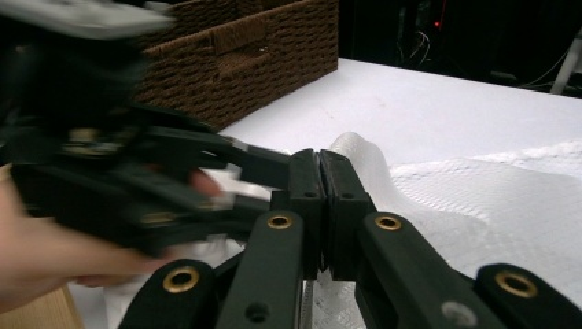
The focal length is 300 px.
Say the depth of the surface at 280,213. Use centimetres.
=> 7.8 centimetres
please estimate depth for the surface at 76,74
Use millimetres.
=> 110 millimetres
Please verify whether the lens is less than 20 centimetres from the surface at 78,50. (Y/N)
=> Y
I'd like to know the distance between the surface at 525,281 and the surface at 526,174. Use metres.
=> 0.255 metres
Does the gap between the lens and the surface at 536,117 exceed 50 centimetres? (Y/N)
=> N
